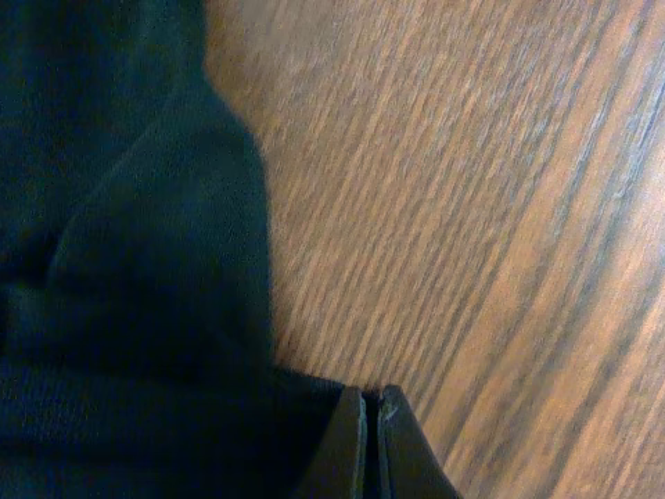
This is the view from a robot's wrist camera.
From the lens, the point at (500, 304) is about 9 centimetres away.
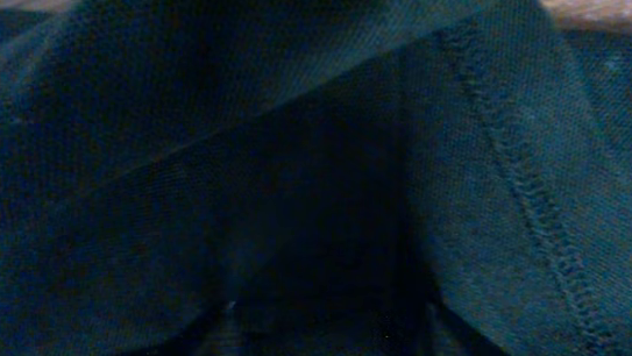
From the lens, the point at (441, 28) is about 9 centimetres away.
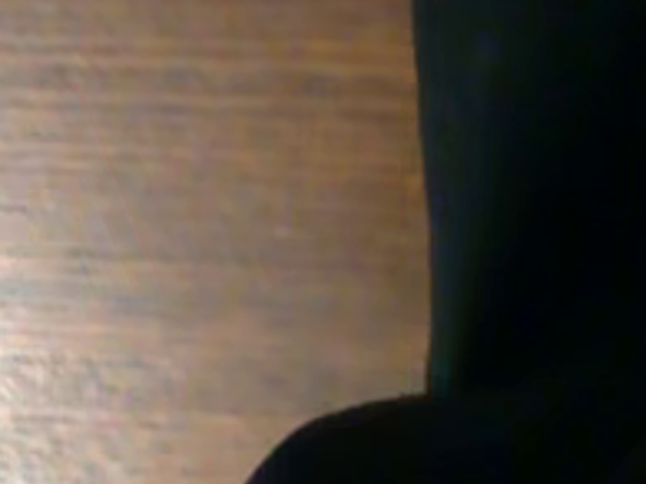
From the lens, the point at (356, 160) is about 13 centimetres away.
